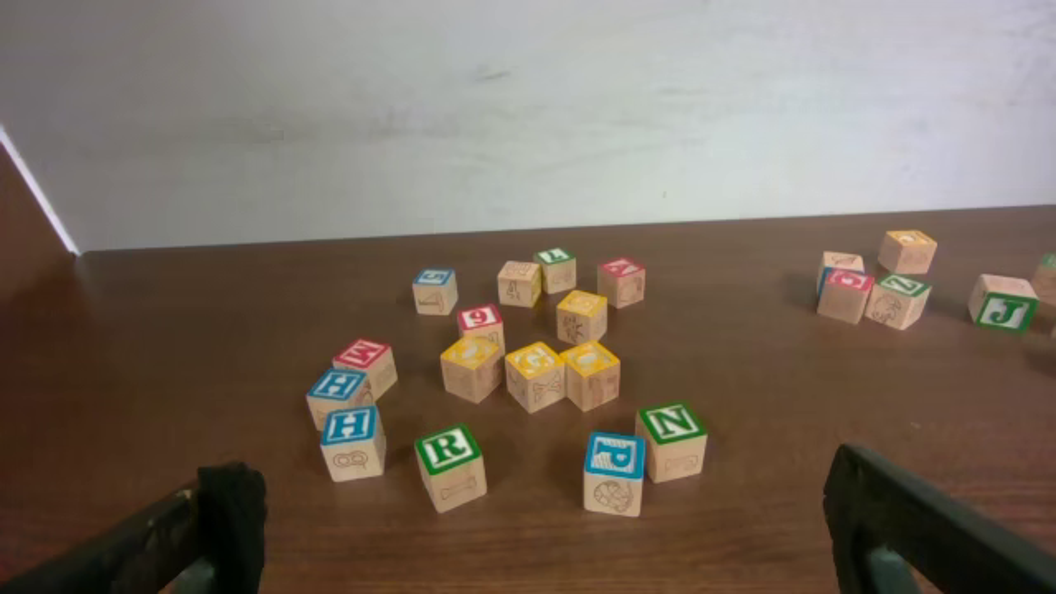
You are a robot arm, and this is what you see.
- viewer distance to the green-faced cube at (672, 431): 30 cm
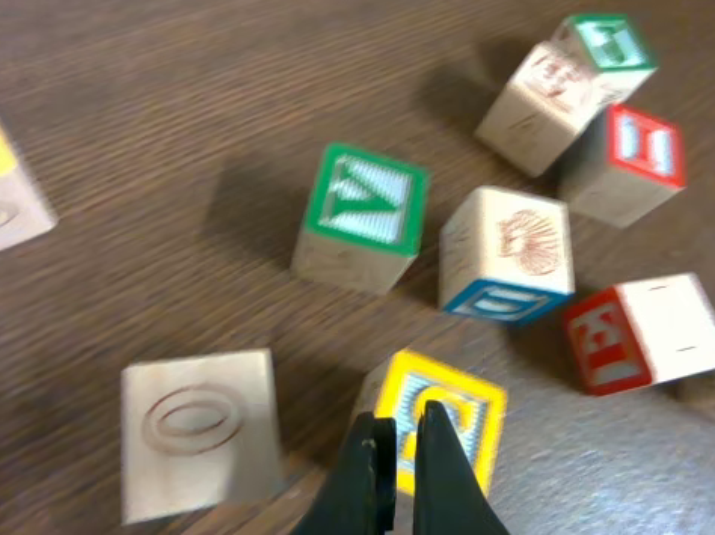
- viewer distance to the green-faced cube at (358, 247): 13 cm
